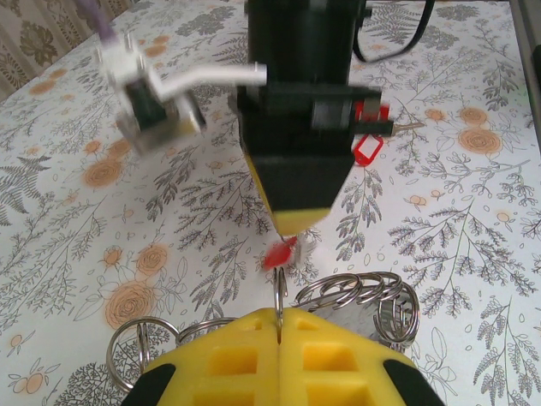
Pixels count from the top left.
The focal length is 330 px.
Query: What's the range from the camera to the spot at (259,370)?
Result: It's about 6.2 centimeters away.
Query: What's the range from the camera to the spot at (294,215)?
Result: It's about 19.3 centimeters away.
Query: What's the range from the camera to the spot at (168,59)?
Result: It's about 52.9 centimeters away.
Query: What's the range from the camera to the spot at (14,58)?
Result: It's about 54.8 centimeters away.
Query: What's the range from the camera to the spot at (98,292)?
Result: It's about 27.6 centimeters away.
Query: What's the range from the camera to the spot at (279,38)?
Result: It's about 15.8 centimeters away.
